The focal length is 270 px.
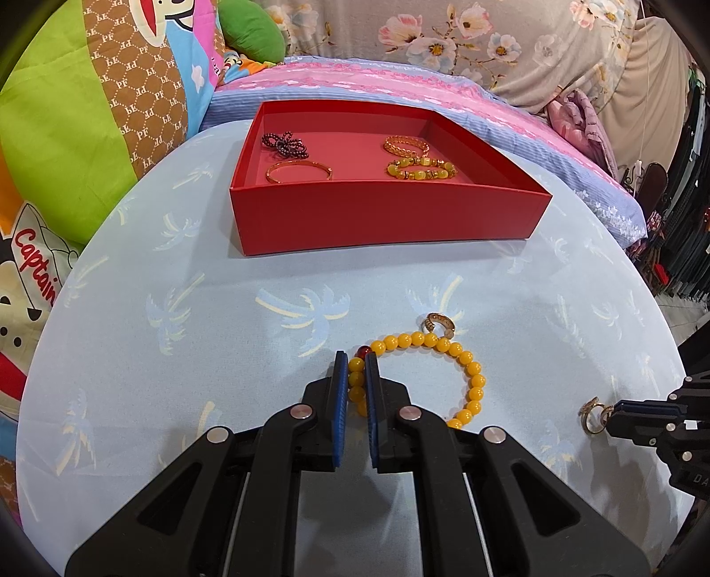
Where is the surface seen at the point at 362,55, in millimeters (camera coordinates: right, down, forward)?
(32, -1008, 865)

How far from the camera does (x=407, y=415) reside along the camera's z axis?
0.077m

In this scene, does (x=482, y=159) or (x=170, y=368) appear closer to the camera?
(x=170, y=368)

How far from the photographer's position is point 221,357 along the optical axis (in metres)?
0.121

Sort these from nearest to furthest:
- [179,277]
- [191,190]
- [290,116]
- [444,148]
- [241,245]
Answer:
1. [179,277]
2. [241,245]
3. [191,190]
4. [290,116]
5. [444,148]

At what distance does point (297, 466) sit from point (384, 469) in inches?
1.00

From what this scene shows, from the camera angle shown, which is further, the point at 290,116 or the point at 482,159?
the point at 290,116

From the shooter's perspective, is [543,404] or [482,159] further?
[482,159]

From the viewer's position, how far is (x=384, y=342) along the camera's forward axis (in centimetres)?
13.4

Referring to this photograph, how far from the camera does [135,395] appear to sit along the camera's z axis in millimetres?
97

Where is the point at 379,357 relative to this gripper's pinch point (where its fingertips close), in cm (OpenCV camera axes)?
(1.2, -0.1, 0.2)

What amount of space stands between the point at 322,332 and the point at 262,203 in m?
0.075

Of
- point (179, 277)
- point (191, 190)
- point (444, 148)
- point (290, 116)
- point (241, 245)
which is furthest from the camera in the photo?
point (444, 148)

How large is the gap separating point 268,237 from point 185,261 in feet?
0.202

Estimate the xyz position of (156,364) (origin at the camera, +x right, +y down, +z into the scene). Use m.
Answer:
(-0.103, 0.039, 0.110)

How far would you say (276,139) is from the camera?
261 millimetres

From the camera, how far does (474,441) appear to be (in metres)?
0.069

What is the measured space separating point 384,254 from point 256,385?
113mm

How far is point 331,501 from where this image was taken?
86 mm

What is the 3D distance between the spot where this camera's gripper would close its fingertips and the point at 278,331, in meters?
0.041

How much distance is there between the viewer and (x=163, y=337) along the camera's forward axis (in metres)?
0.120

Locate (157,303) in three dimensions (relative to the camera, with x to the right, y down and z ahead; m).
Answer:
(-0.118, 0.009, 0.132)

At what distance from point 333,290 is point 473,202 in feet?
0.362

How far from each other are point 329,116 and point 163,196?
8.94 inches

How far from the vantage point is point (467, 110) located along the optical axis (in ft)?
1.527

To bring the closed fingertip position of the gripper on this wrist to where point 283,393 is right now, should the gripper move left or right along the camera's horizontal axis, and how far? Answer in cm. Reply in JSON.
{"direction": "left", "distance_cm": 3.2}

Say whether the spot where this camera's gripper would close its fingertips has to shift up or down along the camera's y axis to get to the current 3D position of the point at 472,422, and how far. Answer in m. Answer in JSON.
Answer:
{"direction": "down", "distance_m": 0.031}
